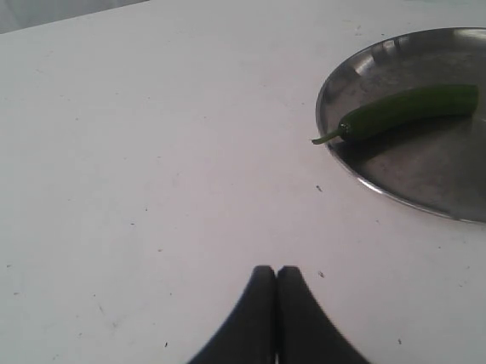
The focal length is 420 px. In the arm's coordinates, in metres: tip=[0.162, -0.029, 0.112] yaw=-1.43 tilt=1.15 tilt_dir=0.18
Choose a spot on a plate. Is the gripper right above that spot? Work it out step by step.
Plate: at (477, 170)
Going straight down, the gripper lands: below the image
Offset right in the image ≈ 0.142 m
Offset up in the image ≈ 0.171 m
Image right, in the arm's axes = (cos(yaw), sin(yaw)) = (cos(-1.43), sin(-1.43)) = (0.140, -0.990)
Image up, in the arm's axes = (-sin(yaw), cos(yaw)) = (0.990, 0.140)
Move = offset right · image right + offset up · image up = 0.142 · (0.140, -0.990) + 0.171 · (0.990, 0.140) = (0.189, -0.117) m
Target = tip + move = (0.162, -0.029) + (0.189, -0.117) = (0.351, -0.146) m
Distance to move = √(0.189² + (-0.117)²) = 0.222 m
Lined up (within 0.02 m)? 0.222 ≥ 0.02, so no
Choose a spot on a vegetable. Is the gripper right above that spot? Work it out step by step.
Vegetable: at (408, 105)
Going straight down, the gripper lands: below the image
Offset right in the image ≈ 0.100 m
Offset up in the image ≈ 0.224 m
Image right, in the arm's axes = (cos(yaw), sin(yaw)) = (cos(-1.43), sin(-1.43)) = (0.140, -0.990)
Image up, in the arm's axes = (-sin(yaw), cos(yaw)) = (0.990, 0.140)
Move = offset right · image right + offset up · image up = 0.100 · (0.140, -0.990) + 0.224 · (0.990, 0.140) = (0.236, -0.068) m
Target = tip + move = (0.162, -0.029) + (0.236, -0.068) = (0.398, -0.097) m
Distance to move = √(0.236² + (-0.068)²) = 0.246 m
Lined up (within 0.02 m)? 0.246 ≥ 0.02, so no
